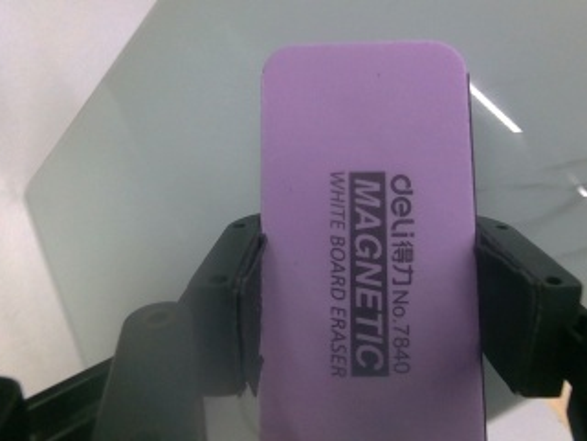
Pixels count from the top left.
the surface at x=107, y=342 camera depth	7.6 inches
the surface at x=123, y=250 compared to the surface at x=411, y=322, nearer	The surface at x=411, y=322
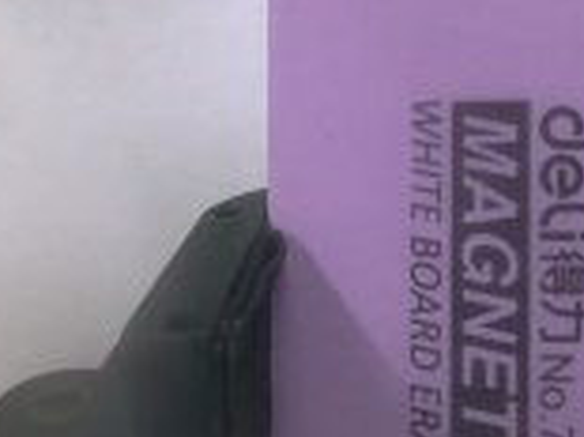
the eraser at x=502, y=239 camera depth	3.0 inches
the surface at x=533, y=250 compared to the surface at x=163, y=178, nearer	The surface at x=533, y=250
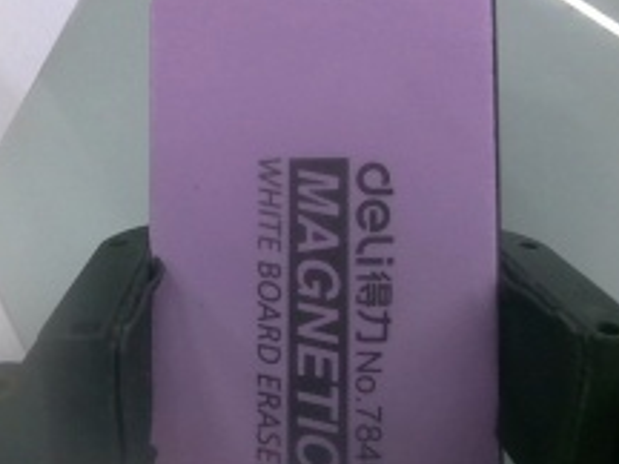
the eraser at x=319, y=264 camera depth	3.2 inches
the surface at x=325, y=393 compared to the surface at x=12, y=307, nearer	The surface at x=325, y=393
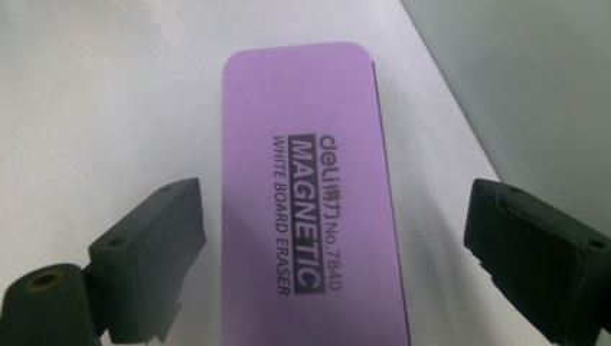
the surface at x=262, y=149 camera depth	3.8 inches
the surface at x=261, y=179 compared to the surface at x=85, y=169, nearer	The surface at x=261, y=179
